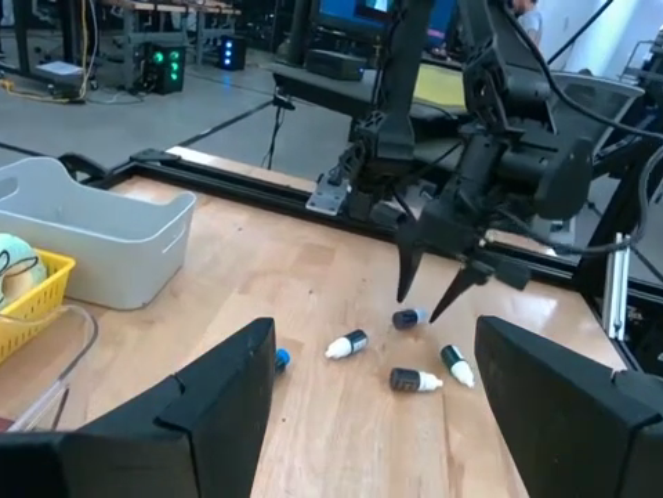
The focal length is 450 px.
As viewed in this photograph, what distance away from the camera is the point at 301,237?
0.649 meters

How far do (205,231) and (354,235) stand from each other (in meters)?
0.220

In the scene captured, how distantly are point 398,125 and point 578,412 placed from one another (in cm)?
60.5

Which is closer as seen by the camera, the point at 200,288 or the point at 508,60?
the point at 508,60

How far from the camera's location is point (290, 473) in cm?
31.9

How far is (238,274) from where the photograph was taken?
0.529 metres

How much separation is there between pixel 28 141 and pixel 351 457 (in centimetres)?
330.2

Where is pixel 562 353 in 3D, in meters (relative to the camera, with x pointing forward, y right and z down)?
(0.082, 0.043, 0.019)

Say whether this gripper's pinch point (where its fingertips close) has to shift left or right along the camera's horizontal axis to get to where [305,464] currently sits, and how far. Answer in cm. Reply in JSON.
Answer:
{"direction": "left", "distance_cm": 2.9}

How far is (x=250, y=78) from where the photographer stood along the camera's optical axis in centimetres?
555.9

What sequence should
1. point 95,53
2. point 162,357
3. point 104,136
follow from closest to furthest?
point 162,357, point 104,136, point 95,53

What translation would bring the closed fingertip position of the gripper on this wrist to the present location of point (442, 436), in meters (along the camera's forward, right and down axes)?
(0.268, 0.084, 0.139)

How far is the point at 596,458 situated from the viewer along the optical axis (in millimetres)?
65

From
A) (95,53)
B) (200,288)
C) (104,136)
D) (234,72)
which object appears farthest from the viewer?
(234,72)

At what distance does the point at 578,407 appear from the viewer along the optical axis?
0.068 m

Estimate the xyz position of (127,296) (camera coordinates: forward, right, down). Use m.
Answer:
(0.423, -0.194, 0.045)

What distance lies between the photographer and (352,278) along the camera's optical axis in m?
0.576

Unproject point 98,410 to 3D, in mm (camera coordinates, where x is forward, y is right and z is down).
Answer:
(331, -174, 120)

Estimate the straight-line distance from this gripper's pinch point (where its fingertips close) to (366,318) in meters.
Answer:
0.401

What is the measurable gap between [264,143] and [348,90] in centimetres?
279.5

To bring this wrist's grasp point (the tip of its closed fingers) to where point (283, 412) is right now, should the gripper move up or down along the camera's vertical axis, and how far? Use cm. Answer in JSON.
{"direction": "down", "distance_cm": 11.4}

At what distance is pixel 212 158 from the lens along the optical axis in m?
0.864

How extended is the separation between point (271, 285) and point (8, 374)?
0.260 m

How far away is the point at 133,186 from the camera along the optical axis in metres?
0.681

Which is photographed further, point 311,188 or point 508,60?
point 311,188

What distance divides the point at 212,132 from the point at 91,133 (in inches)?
35.65
